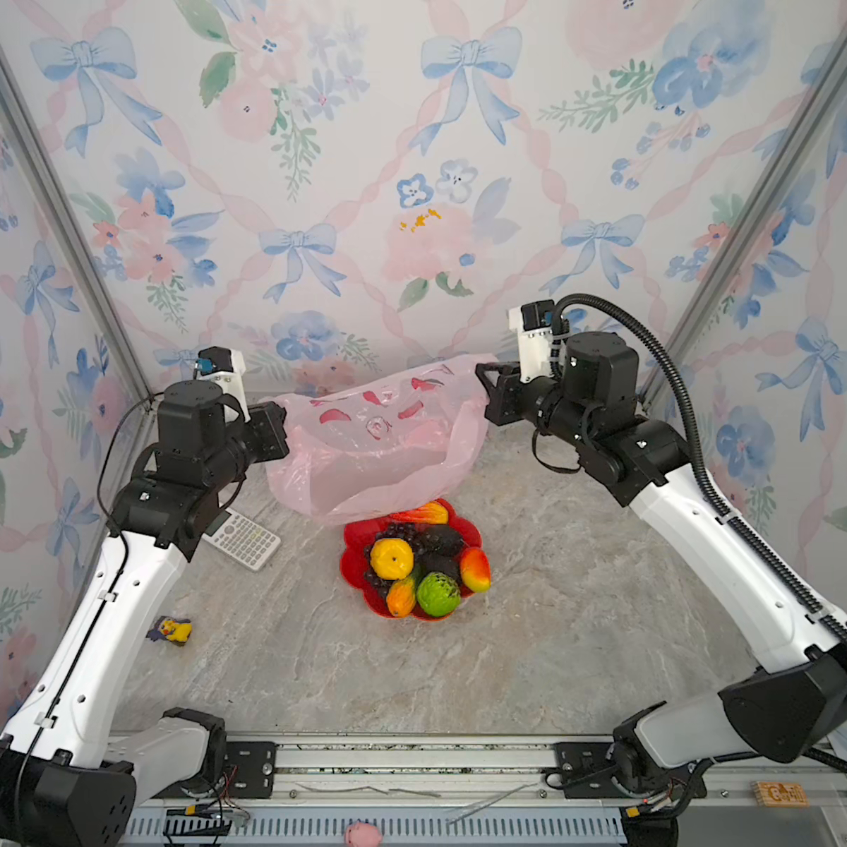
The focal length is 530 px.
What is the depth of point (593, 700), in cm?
82.4
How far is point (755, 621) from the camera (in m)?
0.445
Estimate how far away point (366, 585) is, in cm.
90.8
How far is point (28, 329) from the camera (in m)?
0.861
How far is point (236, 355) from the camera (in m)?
0.639
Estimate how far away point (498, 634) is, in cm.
89.3
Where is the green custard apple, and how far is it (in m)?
(437, 593), 0.830 m
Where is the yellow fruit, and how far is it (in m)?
(392, 558), 0.866 m
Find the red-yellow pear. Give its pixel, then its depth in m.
(475, 567), 0.880 m
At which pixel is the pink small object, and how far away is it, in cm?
(358, 833), 69.1 cm
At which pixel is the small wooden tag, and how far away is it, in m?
(769, 793), 0.732 m
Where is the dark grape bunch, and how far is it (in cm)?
(409, 531), 97.3 cm
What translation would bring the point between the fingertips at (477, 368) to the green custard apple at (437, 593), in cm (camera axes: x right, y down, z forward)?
-4.3, 33.9, 9.8
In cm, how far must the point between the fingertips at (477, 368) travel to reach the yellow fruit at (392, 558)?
34.0
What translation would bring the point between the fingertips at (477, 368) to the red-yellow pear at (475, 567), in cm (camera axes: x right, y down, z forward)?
2.8, 30.8, 14.9
